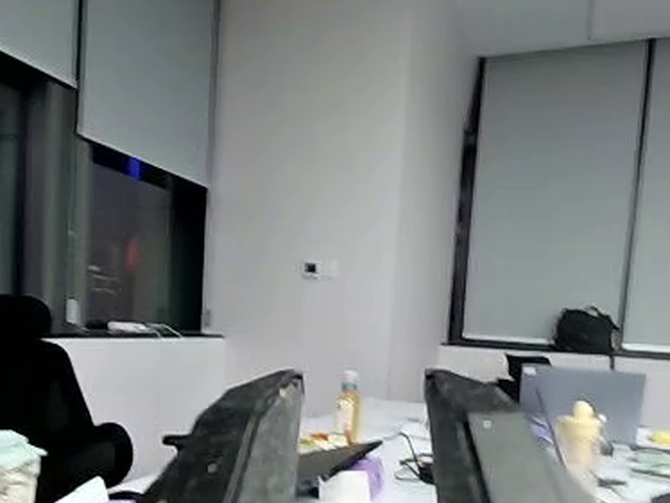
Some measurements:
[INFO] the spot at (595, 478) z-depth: 39.6 inches.
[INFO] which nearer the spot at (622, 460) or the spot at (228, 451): The spot at (228, 451).
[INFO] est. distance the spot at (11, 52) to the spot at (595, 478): 80.8 inches.
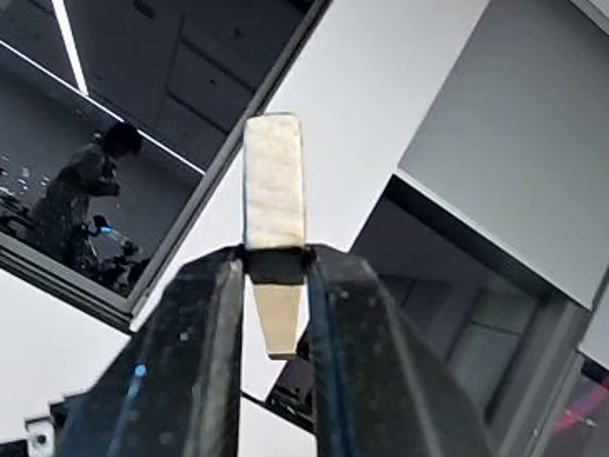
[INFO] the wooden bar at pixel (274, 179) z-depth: 4.1 inches.
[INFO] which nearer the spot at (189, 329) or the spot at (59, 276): The spot at (189, 329).
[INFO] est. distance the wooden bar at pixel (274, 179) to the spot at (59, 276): 58.2 inches.
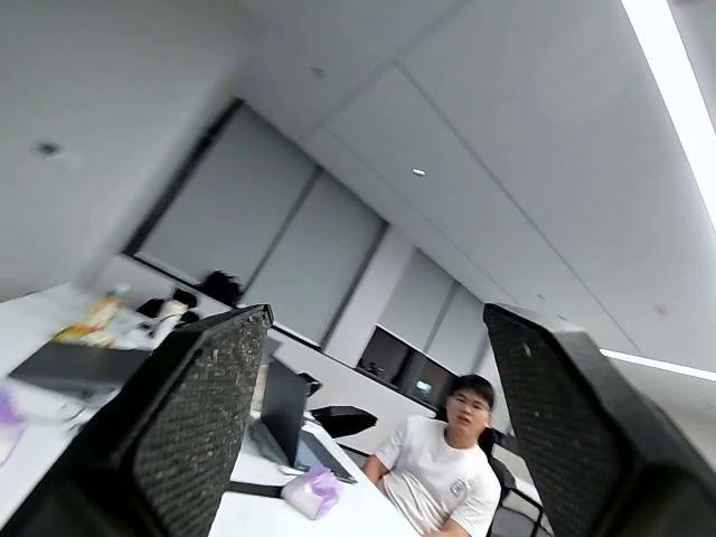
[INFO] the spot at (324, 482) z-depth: 29.9 inches.
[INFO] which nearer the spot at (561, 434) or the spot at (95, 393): The spot at (561, 434).
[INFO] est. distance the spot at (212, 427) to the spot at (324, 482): 31.4 inches.
